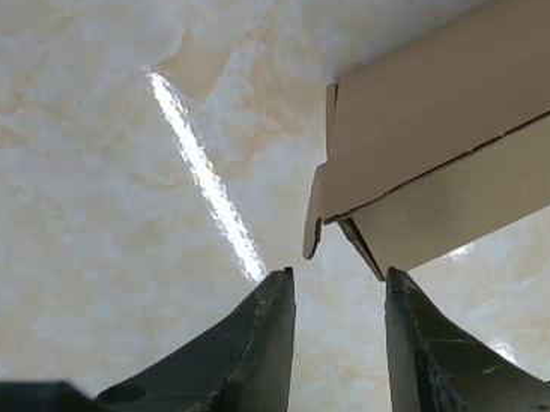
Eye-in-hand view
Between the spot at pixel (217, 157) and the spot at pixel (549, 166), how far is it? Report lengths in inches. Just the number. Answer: 7.5
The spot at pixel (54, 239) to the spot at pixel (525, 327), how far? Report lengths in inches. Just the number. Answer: 10.7
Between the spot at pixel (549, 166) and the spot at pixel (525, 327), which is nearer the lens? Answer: spot at pixel (549, 166)
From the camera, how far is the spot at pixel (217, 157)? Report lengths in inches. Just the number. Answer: 12.3
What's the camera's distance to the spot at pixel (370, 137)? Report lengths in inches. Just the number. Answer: 7.4
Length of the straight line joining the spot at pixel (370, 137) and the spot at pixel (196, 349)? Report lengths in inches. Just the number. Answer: 4.4
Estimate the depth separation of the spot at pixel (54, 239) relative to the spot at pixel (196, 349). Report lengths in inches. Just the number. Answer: 9.8
